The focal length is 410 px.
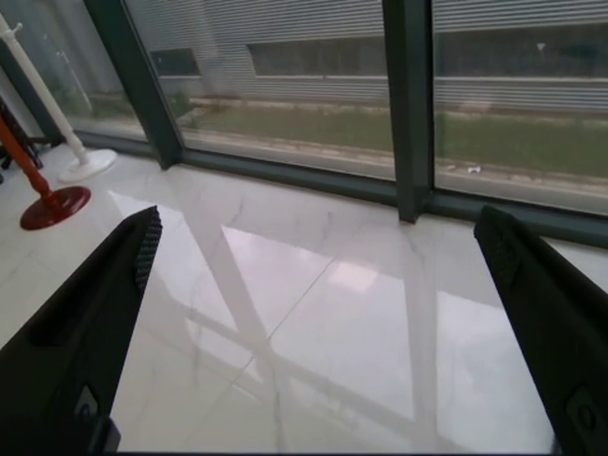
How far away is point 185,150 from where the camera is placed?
2.64 metres

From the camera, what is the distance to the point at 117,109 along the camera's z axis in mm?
2889

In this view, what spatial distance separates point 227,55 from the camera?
196.6 cm

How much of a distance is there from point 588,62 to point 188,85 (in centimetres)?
183.9

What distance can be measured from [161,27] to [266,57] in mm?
698

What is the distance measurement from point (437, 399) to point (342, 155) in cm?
116.1

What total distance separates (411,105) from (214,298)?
98.0 centimetres

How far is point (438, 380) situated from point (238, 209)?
121.7 centimetres

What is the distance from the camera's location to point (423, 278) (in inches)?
56.35

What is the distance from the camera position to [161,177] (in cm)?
248.3

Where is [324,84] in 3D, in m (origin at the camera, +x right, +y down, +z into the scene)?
(0.085, -0.605, 1.749)

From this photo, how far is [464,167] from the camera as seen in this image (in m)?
1.64

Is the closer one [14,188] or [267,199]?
[267,199]

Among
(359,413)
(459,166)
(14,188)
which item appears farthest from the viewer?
(14,188)

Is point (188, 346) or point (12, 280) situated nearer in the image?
point (188, 346)

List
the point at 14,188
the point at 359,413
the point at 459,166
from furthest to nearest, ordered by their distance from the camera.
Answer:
the point at 14,188 > the point at 459,166 > the point at 359,413

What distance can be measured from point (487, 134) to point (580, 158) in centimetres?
29.4

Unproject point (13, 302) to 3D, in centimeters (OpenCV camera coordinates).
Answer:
(-136.0, 34.7, 184.5)

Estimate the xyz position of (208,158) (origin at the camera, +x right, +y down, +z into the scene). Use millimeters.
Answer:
(-574, -411, 2443)

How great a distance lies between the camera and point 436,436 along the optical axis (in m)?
1.02

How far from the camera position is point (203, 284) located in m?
1.63

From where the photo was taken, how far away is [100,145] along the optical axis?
3160mm
